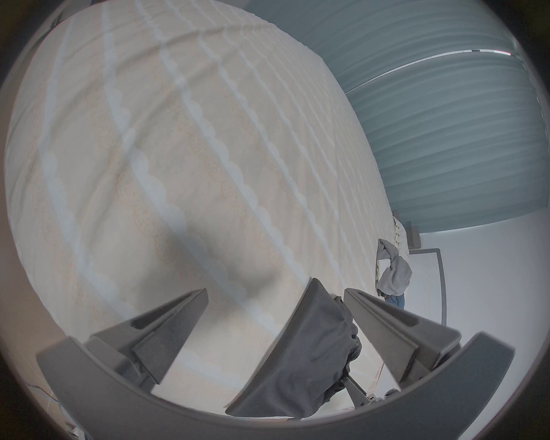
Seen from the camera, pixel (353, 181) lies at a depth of 0.414 m.
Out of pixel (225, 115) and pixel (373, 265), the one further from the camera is pixel (373, 265).
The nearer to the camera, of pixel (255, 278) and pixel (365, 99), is pixel (255, 278).
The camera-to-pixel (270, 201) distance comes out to 0.180 m.
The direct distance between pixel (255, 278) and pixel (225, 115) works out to 0.190 m.
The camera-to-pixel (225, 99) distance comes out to 0.152 m.
